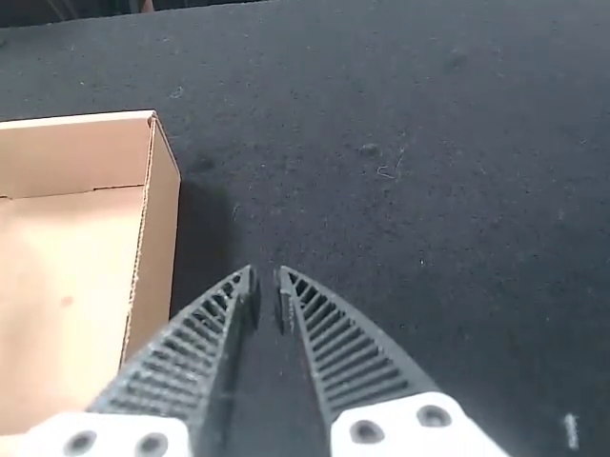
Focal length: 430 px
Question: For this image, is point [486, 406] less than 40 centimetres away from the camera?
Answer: yes

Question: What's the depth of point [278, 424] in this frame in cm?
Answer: roughly 17.8 centimetres

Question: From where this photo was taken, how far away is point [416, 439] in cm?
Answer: roughly 7.6 centimetres

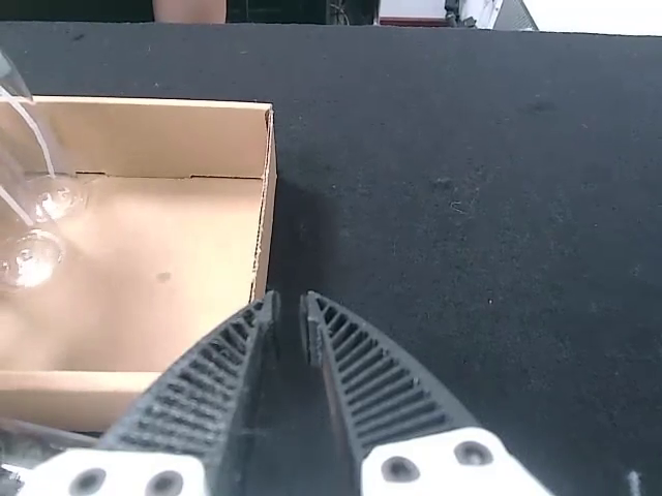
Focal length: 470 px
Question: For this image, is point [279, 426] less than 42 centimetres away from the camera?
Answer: yes

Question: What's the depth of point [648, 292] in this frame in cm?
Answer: roughly 23.1 centimetres

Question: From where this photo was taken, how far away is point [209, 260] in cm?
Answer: roughly 23.8 centimetres

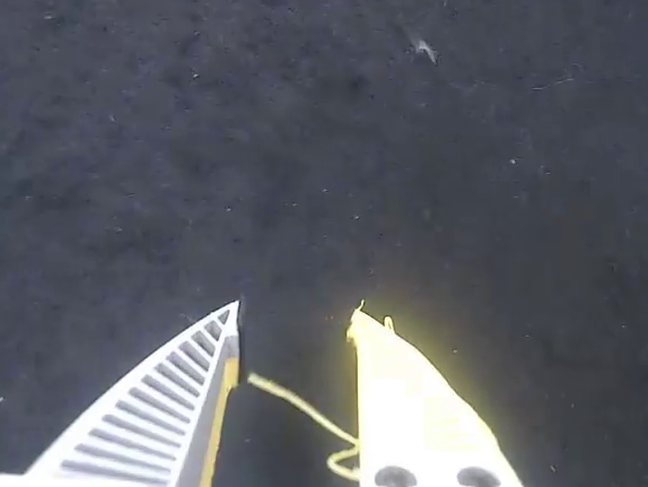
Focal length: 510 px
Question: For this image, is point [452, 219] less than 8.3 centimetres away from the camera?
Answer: no

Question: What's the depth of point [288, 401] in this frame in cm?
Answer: roughly 16.5 centimetres

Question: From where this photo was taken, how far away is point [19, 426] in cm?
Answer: roughly 14.5 centimetres

